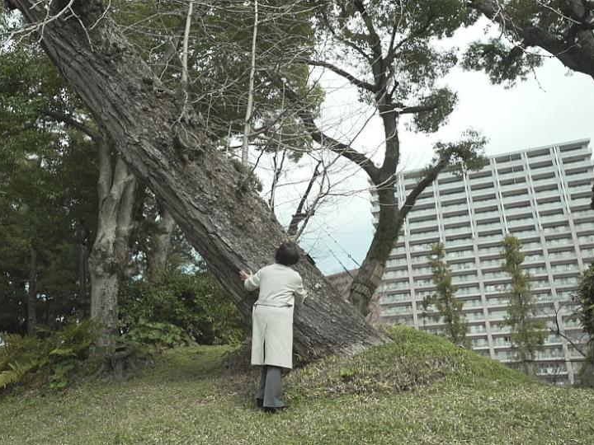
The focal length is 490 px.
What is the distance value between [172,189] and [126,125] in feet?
2.72

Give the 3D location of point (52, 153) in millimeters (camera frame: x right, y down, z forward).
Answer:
(-5217, -1470, 10155)

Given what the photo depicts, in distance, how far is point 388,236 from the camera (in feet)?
33.7

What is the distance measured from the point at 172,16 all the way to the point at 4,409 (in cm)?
725

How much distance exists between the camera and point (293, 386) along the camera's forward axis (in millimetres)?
4756

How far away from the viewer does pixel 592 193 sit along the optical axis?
6841 millimetres

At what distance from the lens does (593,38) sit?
11163mm

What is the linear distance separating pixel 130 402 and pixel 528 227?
44.0m

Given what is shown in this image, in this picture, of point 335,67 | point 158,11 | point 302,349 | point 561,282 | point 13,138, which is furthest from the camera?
point 561,282

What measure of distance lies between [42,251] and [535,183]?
42847 millimetres

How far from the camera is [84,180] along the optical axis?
11.3 metres

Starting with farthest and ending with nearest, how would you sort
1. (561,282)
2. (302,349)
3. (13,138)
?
(561,282) > (13,138) > (302,349)

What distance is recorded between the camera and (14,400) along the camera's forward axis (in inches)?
264

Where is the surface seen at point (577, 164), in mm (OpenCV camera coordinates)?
(24521, -5117, 45298)

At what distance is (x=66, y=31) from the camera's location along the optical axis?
508cm

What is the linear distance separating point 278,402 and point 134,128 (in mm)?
3064

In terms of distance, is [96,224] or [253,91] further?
[96,224]

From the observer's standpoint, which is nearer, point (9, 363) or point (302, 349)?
point (302, 349)

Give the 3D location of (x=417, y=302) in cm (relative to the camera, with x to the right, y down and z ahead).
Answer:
(871, 582, 3678)

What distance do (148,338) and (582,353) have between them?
6.77 metres

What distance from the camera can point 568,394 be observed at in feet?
14.2

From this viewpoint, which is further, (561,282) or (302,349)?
(561,282)

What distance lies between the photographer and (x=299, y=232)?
18.9ft
